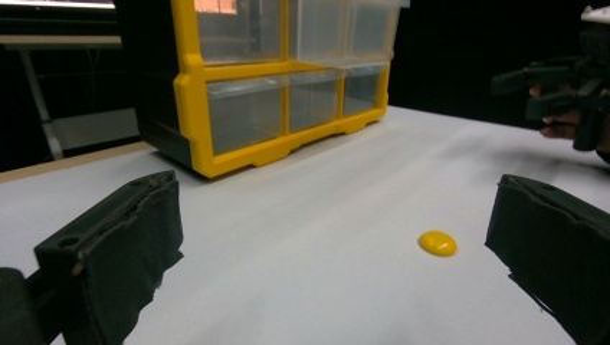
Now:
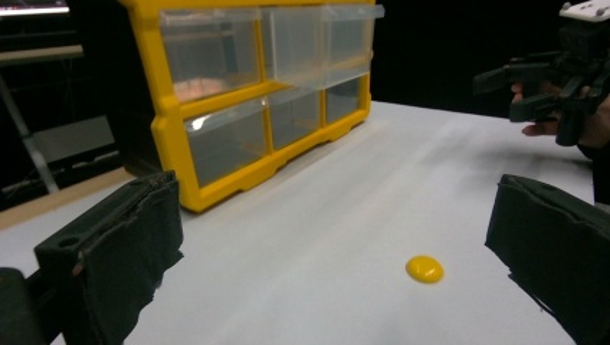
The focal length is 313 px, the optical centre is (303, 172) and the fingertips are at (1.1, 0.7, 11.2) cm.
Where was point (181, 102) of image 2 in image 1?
[206, 65]
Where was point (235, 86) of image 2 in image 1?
[258, 60]
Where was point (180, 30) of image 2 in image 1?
out of view
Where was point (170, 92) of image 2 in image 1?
[196, 51]
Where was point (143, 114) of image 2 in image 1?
[166, 72]
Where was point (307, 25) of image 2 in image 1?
[333, 4]
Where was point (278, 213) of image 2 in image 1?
[288, 187]
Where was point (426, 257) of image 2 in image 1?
[440, 232]
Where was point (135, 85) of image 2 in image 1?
[163, 42]
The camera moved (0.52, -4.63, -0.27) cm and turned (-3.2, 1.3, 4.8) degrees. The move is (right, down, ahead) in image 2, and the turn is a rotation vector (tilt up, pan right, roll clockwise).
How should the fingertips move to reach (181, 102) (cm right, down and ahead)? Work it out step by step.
Match in image 1: (206, 65)
Lens distortion: small
Without the rotation = (206, 65) rotated by (3.2, -1.3, -4.8) degrees = (186, 53)
Shift in y = 53 − 102 = -49 px
Pixels from centre = 53 − 172 = -119 px
Depth = (focal length × move down − pixels from centre × move ahead) / shift = (313 × (-4.63) − (-119) × (-0.27)) / (-49) = (-1449.19 − 32.13) / (-49) = -1481.32 / (-49) = 30.2 cm
Right of the camera = (x − centre x) × depth / focal length = (181 − 303) × 30.2 / 313 = -11.8 cm
Down from the camera = (y − centre y) × depth / focal length = (102 − 172) × 30.2 / 313 = -6.8 cm
From the fingertips = (right, down, depth) − fingertips = (-11.8, -6.8, 30.2) − (1.1, 0.7, 11.2) = (-12.9, -7.5, 19.0) cm
Between the fingers? no
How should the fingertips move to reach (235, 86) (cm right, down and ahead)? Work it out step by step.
Match in image 1: (258, 60)
Lens distortion: small
Without the rotation = (258, 60) rotated by (3.2, -1.3, -4.8) degrees = (239, 44)
Shift in y = 44 − 86 = -42 px
Pixels from centre = 44 − 172 = -128 px
Depth = (focal length × move down − pixels from centre × move ahead) / shift = (313 × (-4.63) − (-128) × (-0.27)) / (-42) = (-1449.19 − 34.56) / (-42) = -1483.75 / (-42) = 35.3 cm
Right of the camera = (x − centre x) × depth / focal length = (235 − 303) × 35.3 / 313 = -7.7 cm
Down from the camera = (y − centre y) × depth / focal length = (86 − 172) × 35.3 / 313 = -9.7 cm
From the fingertips = (right, down, depth) − fingertips = (-7.7, -9.7, 35.3) − (1.1, 0.7, 11.2) = (-8.8, -10.4, 24.1) cm
Between the fingers? no
